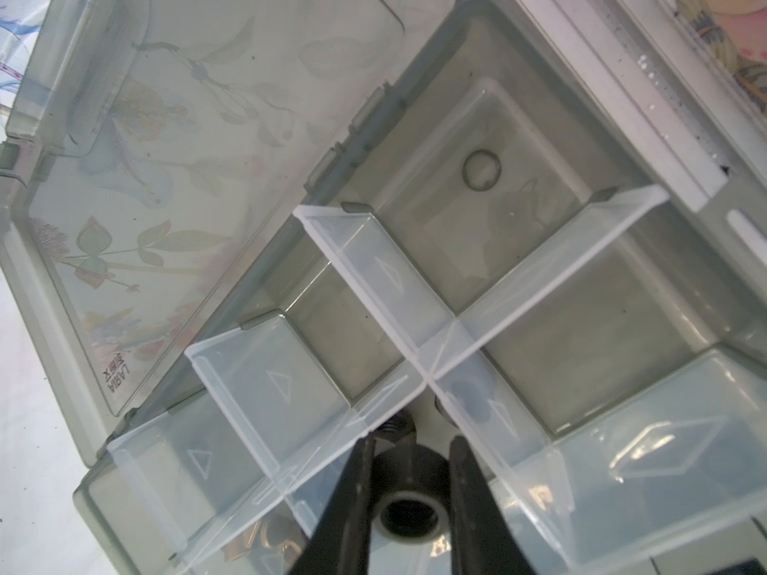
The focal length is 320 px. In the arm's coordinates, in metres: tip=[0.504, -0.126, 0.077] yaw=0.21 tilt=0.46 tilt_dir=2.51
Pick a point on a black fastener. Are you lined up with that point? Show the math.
Black fastener: pixel (410, 507)
Spot straight below the gripper: (404, 456)
Gap right in the image ≈ 0.004 m
Gap up in the image ≈ -0.008 m
Image right, in the arm's axes = (cos(yaw), sin(yaw)) = (cos(0.21), sin(0.21)) = (0.978, 0.208)
Image up, in the arm's axes = (-sin(yaw), cos(yaw)) = (-0.208, 0.978)
Move = gap right × image right + gap up × image up = 0.004 × (0.978, 0.208) + (-0.008) × (-0.208, 0.978) = (0.006, -0.007) m
New position = tip + move = (0.504, -0.126) + (0.006, -0.007) = (0.510, -0.133) m
Length of the move = √(0.006² + (-0.007)²) = 0.009 m
Lined up (within 0.02 m)? 0.009 < 0.02, so yes
